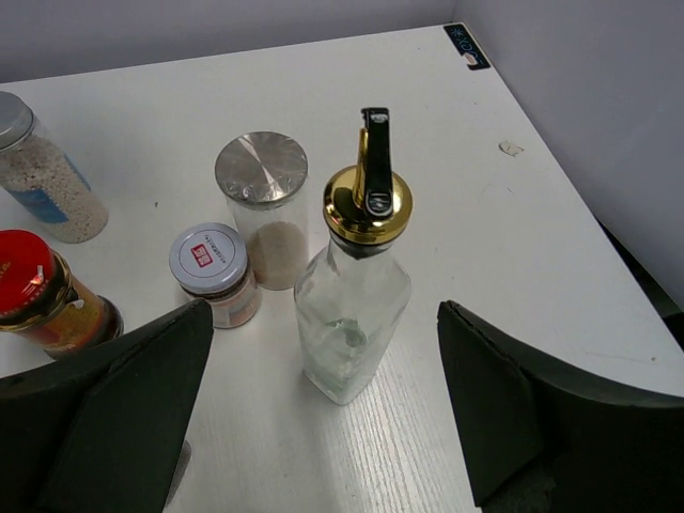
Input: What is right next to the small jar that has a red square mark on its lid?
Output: A taller clear container with a shiny silver lid is right next to it.
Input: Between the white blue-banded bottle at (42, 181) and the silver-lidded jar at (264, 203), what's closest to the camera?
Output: The silver-lidded jar.
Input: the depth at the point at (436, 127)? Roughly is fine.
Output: 55 cm.
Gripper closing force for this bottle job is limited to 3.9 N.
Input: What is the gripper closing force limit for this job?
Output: The gripper closing force is limited to 3.9 N.
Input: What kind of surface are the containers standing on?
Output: They are standing on a white tabletop.
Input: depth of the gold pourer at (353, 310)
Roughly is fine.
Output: 22 cm.
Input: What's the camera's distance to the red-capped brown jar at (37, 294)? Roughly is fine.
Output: 28 cm.
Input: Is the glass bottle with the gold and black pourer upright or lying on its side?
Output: The glass bottle is standing upright.
